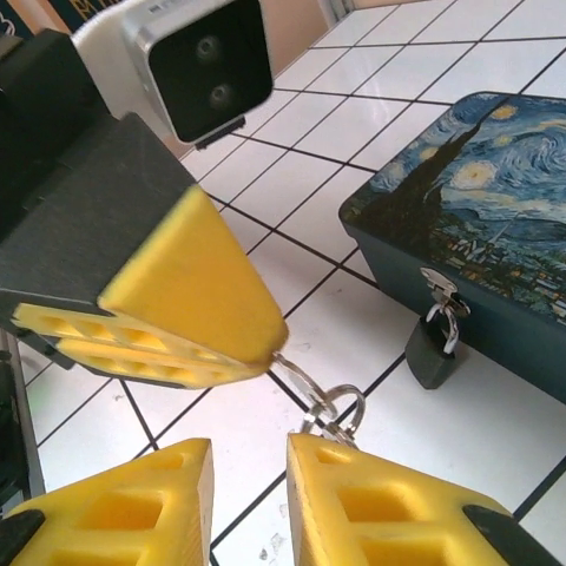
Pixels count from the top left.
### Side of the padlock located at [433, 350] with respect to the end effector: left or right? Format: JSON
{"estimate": "right"}

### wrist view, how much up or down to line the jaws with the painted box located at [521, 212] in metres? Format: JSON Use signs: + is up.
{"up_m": 0.006}

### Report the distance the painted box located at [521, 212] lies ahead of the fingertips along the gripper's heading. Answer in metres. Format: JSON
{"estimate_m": 0.147}

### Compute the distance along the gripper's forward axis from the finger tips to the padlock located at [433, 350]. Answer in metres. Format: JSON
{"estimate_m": 0.144}

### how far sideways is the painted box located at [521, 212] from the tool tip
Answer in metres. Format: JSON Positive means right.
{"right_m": 0.134}

